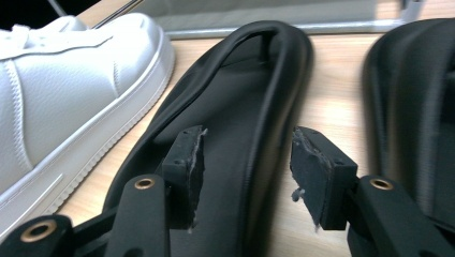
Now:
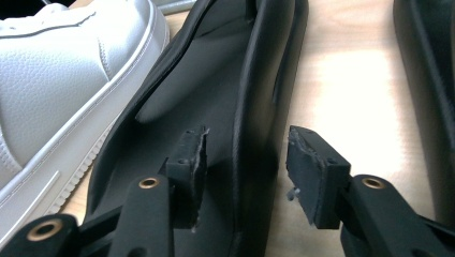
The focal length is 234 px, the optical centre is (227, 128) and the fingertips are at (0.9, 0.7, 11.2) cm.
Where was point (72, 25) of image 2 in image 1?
[92, 46]
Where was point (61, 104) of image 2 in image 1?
[74, 115]
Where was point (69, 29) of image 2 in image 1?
[89, 49]
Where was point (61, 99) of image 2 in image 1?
[75, 110]
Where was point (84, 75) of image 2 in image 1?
[97, 91]
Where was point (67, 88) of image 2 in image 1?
[81, 101]
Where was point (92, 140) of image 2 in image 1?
[95, 149]
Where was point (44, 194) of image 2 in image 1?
[46, 194]
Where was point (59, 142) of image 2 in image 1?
[67, 148]
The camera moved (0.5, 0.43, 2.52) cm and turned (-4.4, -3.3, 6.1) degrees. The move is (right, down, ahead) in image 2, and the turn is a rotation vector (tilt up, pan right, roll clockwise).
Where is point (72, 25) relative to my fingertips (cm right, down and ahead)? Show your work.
In image 1: (92, 46)
Lens distortion: small
Without the rotation = (92, 46) rotated by (4.4, 3.3, -6.1) degrees = (97, 43)
Shift in x = 97 - 72 = 25 px
Pixels from centre = 97 - 227 = -130 px
Depth = (focal length * move right - pixels from centre * move ahead) / shift = (234 * 0.5 - (-130) * 2.52) / 25 = (117 - (-327.6)) / 25 = 444.6 / 25 = 17.8 cm
Right of the camera ~ -11.9 cm
Down from the camera ~ -8.0 cm
Offset = (right, down, depth) - fingertips = (-11.9, -8.0, 17.8) - (0.9, 0.7, 11.2) = (-12.8, -8.7, 6.6) cm
If I closed now, would that point be between the fingertips? no
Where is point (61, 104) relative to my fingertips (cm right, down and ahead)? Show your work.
In image 1: (74, 115)
Lens distortion: small
Without the rotation = (74, 115) rotated by (4.4, 3.3, -6.1) degrees = (90, 113)
Shift in x = 90 - 61 = 29 px
Pixels from centre = 90 - 227 = -137 px
Depth = (focal length * move right - pixels from centre * move ahead) / shift = (234 * 0.5 - (-137) * 2.52) / 29 = (117 - (-345.24)) / 29 = 462.24 / 29 = 15.9 cm
Right of the camera = (x - centre x) * depth / focal length = (61 - 227) * 15.9 / 234 = -11.3 cm
Down from the camera = (y - centre y) * depth / focal length = (104 - 128) * 15.9 / 234 = -1.6 cm
Offset = (right, down, depth) - fingertips = (-11.3, -1.6, 15.9) - (0.9, 0.7, 11.2) = (-12.2, -2.3, 4.7) cm
If I closed now, would that point be between the fingertips? no
